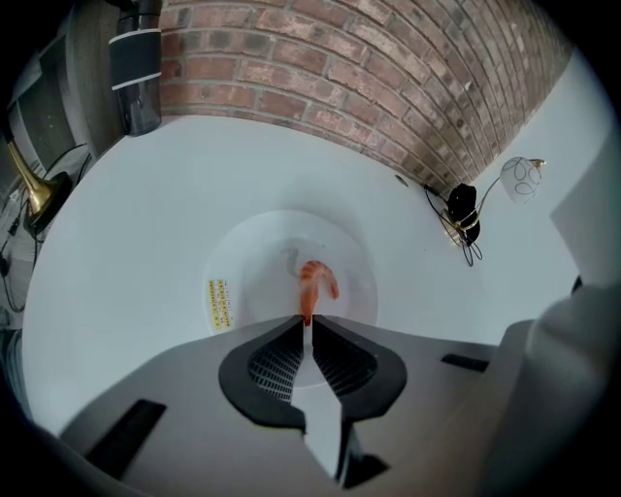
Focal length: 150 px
So how far is the orange shrimp at (313, 281) from the white plate at (254, 253), in cm? Around 5.8 cm
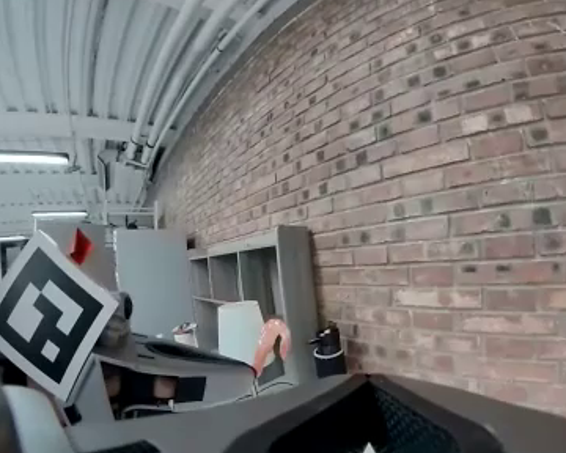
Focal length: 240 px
So how far is the shrimp at (268, 340) from the point at (423, 277), in cm? Around 45.6 cm
